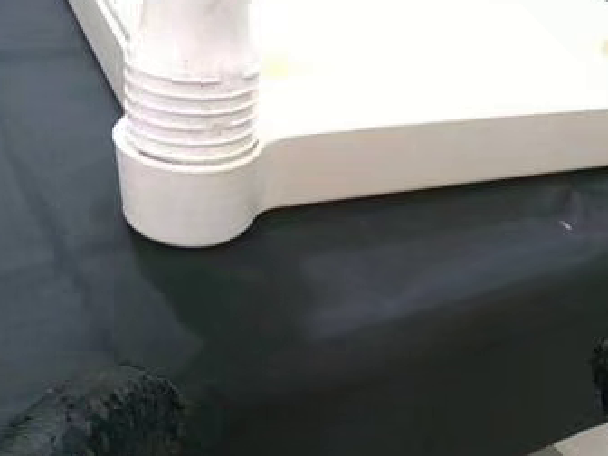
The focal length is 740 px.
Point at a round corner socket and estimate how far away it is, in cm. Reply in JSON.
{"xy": [183, 205], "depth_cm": 29.0}
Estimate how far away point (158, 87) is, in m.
0.267
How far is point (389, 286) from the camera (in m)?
0.309
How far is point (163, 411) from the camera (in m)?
0.098
